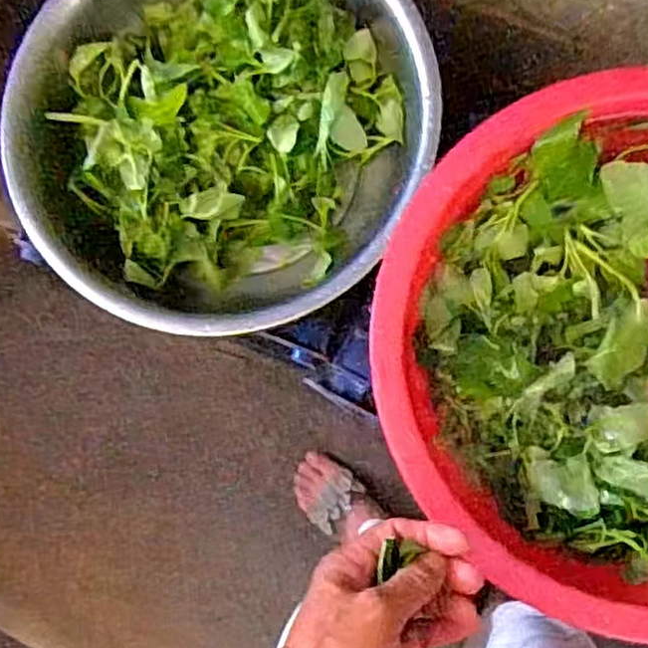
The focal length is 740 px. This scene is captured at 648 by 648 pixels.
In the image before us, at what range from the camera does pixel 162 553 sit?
1135 millimetres

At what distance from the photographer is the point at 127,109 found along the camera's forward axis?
633mm

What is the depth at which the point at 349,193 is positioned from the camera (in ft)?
2.210

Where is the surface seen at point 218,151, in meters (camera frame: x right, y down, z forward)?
(-0.091, -0.149, 0.658)

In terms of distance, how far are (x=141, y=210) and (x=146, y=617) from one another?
2.438 feet

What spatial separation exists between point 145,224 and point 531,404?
349 mm

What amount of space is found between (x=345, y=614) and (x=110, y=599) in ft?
2.976

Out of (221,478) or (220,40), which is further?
(221,478)

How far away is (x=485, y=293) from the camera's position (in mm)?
544

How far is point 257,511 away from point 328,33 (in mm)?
715

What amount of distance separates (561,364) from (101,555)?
2.831 feet

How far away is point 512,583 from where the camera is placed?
483mm

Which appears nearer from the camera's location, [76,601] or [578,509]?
[578,509]

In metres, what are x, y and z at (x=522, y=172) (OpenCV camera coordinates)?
(0.144, -0.109, 0.541)

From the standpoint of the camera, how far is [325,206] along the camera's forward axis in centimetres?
65.6

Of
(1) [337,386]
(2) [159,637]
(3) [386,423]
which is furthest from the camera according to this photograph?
(2) [159,637]

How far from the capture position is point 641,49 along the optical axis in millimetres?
716

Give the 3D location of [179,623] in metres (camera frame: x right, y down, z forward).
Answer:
(-0.220, 0.457, 1.114)

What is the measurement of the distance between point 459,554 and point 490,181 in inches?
11.10

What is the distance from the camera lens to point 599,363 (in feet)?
1.722

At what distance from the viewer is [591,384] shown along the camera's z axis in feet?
1.719

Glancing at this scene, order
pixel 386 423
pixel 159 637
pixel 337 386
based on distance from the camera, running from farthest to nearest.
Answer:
1. pixel 159 637
2. pixel 337 386
3. pixel 386 423

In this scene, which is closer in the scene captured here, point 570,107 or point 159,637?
point 570,107
